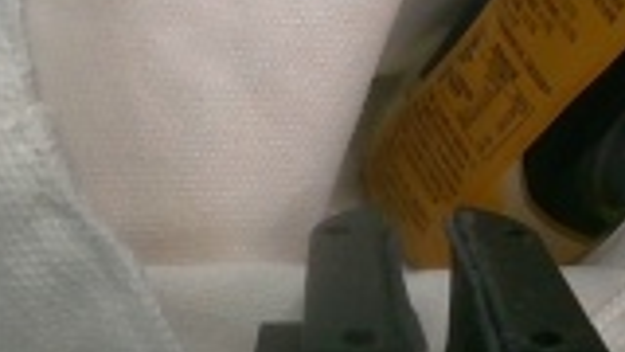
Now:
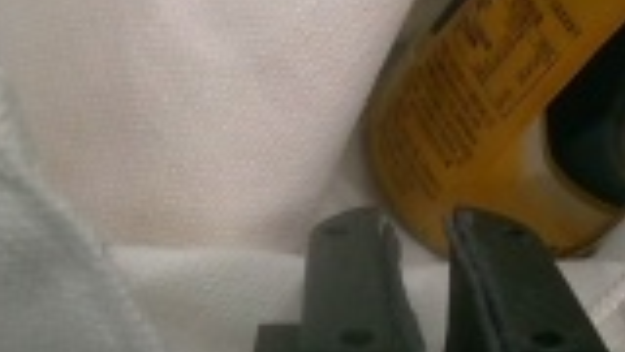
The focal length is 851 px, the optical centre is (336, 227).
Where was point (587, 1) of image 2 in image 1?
[557, 63]
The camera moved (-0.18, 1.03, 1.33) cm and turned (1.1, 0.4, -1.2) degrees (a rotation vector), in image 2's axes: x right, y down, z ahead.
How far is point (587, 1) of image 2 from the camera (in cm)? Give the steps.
Match in image 1: (557, 63)
Lens distortion: small
With the camera's turn undone = (557, 63) rotated by (-1.1, -0.4, 1.2) degrees = (553, 85)
Shift in y = 85 - 1 = 84 px
Pixels from centre = 85 - 227 = -142 px
Depth = (focal length * move down - pixels from centre * move ahead) / shift = (851 * 1.03 - (-142) * 1.33) / 84 = (876.53 - (-188.86)) / 84 = 1065.39 / 84 = 12.7 cm
